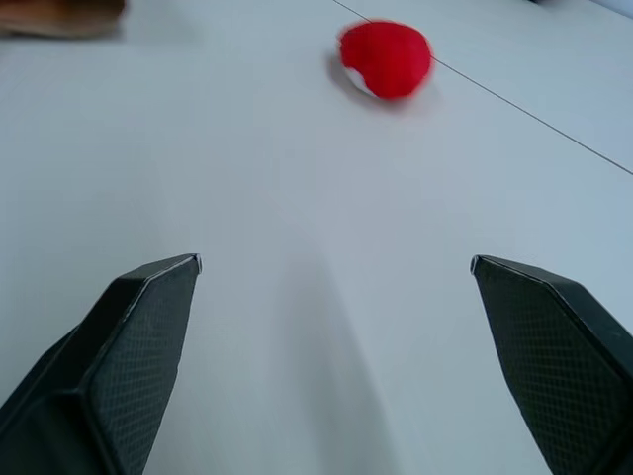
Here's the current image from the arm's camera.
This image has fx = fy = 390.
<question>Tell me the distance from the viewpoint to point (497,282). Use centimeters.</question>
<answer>Approx. 9 cm</answer>
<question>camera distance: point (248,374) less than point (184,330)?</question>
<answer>No</answer>
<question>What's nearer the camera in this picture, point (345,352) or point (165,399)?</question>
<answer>Point (165,399)</answer>
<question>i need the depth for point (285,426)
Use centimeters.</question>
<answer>Approx. 13 cm</answer>
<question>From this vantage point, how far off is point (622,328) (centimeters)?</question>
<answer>Approx. 6 cm</answer>
